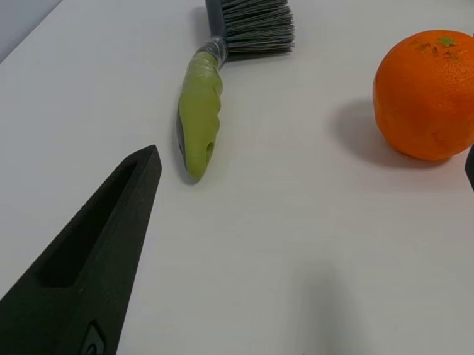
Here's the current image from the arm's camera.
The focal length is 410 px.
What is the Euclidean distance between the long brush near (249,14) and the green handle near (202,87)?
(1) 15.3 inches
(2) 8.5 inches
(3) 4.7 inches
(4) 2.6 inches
3

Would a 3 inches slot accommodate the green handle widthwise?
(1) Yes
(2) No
1

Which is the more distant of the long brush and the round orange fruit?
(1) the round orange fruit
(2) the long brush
2

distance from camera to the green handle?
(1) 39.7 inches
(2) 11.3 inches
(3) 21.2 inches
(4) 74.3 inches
2

